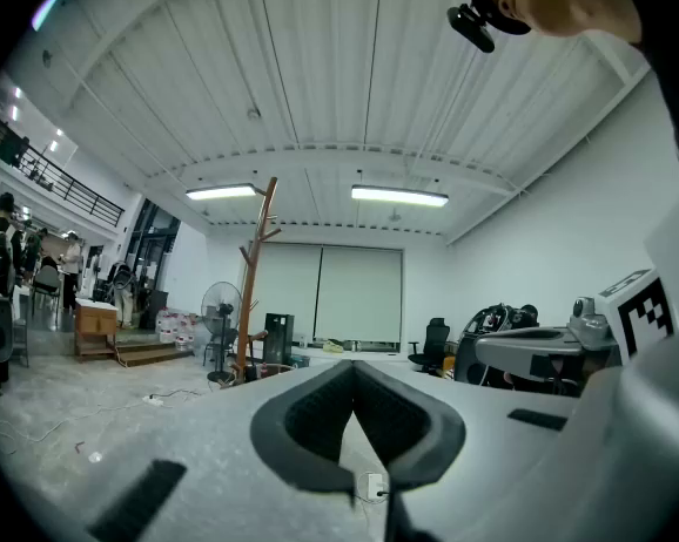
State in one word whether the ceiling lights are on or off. On
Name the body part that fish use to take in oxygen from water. Fish use their gills to take in oxygen from water.
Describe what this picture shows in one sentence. A wide-angle view past dark gripper fingers shows a white-walled room with a wooden coat rack, a standing fan, an office chair and a window with its blinds down, while people stand in a raised area on the left.
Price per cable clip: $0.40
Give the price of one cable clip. $0.40
Taking the stand located at (249, 279) as the reference, how far behind it is the spot at (217, 130) in depth? 0.84 m.
